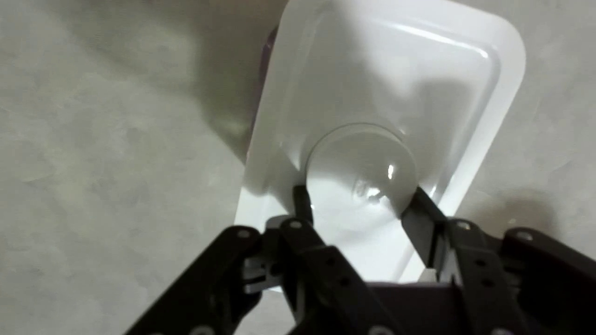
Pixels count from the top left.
> what depth is the spot at (360, 167) at
about 15.8cm
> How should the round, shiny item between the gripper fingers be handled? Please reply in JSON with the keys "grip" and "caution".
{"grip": "hold it by opposite sides of its rim with gentle, even pressure", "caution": "its glossy surface may be slippery, so move it slowly"}
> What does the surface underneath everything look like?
It is a flat, greyish surface with a faint mottled pattern.
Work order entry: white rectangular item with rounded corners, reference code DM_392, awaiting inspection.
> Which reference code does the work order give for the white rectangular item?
DM_392
> depth of the spot at (372, 103)
about 15.8cm
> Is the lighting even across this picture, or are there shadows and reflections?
The lighting is uneven, with dark shadows and some bright reflections.
